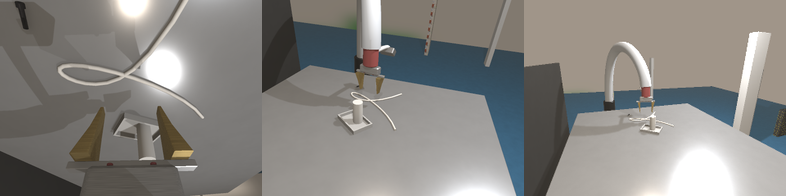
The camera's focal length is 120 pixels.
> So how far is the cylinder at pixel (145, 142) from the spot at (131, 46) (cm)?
16.4cm
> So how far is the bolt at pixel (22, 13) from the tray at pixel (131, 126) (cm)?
23.6cm
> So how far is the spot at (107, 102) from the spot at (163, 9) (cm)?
15.5cm
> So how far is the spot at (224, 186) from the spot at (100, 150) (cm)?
82.2cm
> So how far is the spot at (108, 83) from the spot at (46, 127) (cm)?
19.1cm
